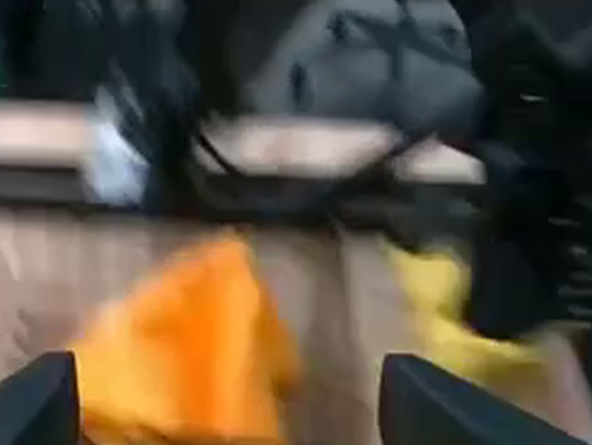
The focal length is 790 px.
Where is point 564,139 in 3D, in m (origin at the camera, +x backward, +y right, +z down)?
(-0.482, 0.151, -0.047)

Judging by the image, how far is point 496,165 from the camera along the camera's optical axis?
1.685 feet

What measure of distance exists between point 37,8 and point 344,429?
7.116 feet

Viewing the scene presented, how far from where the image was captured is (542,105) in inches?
18.71

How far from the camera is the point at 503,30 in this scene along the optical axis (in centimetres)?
46.7

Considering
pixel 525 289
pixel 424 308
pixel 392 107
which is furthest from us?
pixel 392 107

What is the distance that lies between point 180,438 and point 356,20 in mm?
2346

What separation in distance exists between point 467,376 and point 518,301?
14.4 centimetres

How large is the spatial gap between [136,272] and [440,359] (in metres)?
0.29

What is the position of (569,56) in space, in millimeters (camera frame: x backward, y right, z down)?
(-457, 145, -89)

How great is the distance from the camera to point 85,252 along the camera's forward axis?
0.75 metres

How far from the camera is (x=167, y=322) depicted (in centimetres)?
60.9

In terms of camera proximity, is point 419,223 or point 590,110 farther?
point 419,223

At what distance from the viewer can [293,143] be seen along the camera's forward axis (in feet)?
2.96

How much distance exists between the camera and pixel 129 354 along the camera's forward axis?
57.6 cm

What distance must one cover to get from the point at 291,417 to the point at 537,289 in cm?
21.0

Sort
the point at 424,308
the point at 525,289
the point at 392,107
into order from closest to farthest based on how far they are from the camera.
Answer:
the point at 525,289, the point at 424,308, the point at 392,107

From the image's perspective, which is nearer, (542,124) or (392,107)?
(542,124)

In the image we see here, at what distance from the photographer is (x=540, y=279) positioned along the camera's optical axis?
0.55 metres

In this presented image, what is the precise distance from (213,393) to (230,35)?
288mm

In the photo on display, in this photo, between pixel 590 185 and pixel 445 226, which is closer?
pixel 590 185

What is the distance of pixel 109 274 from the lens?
73.3 cm

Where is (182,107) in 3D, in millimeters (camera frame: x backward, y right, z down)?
(-698, -103, -102)
